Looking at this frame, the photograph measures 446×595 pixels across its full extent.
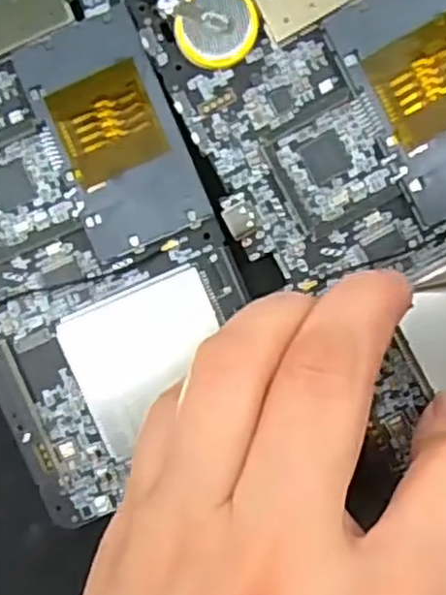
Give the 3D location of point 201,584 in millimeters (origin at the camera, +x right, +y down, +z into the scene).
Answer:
(-4, 55, 133)

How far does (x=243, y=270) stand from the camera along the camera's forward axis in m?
0.191

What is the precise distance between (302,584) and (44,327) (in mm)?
100

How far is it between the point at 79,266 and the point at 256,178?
0.169 feet

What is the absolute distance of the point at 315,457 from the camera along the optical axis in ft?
0.448

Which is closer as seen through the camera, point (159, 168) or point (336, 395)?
point (336, 395)

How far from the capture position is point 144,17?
0.191m

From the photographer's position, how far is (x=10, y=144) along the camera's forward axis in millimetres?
194

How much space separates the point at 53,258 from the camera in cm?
19.3

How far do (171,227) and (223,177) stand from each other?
1.8cm

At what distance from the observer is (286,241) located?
0.190 metres

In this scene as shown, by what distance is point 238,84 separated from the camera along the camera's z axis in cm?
19.0

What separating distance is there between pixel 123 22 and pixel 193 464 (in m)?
0.114

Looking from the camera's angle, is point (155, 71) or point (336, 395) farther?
point (155, 71)

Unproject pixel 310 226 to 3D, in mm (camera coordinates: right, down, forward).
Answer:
(23, -18, 189)

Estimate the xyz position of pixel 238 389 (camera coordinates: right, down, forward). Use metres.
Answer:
(0.003, 0.019, 0.146)

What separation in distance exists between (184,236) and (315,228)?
0.111 feet

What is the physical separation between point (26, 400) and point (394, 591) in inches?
4.25

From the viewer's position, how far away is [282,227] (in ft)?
0.624

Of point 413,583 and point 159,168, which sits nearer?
point 413,583

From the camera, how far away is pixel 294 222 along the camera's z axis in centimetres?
19.0
